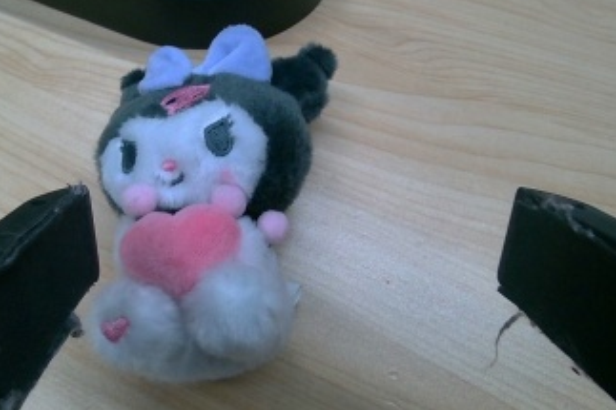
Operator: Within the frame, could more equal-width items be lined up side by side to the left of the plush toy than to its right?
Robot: No.
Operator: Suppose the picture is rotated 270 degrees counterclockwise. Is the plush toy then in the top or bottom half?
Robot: Top.
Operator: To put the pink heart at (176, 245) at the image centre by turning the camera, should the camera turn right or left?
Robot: Left.
